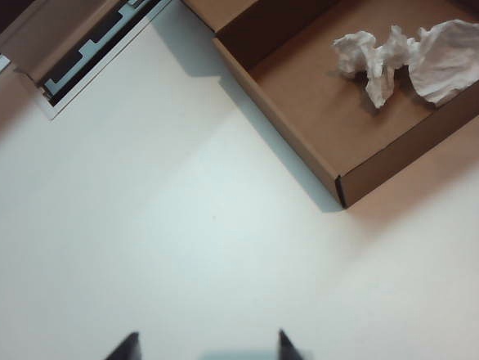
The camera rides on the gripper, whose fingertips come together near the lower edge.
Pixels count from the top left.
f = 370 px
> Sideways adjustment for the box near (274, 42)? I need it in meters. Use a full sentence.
To line the gripper up with the box near (274, 42), it needs to move 0.04 meters to the right.
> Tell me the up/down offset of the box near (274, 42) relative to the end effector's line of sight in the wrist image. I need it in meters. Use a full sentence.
Measured in the wrist cam image, the box near (274, 42)'s vertical distance from the end effector's aim line is 0.03 meters up.
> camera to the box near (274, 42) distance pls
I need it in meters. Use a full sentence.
The photo places the box near (274, 42) at a depth of 0.37 meters.
